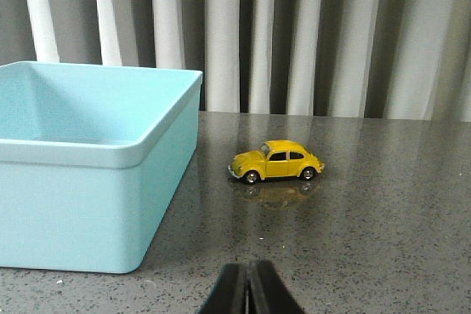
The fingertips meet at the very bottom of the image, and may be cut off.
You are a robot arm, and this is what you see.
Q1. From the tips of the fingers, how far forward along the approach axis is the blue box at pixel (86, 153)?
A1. Estimated 15.6cm.

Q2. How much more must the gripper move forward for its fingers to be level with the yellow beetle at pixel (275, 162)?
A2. About 35.0cm.

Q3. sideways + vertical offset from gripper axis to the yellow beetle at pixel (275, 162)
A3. Aligning the claw with the yellow beetle at pixel (275, 162) in gripper coordinates takes 2.7cm right and 6.7cm down.

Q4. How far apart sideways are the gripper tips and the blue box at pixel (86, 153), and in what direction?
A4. Close to 10.3cm left.

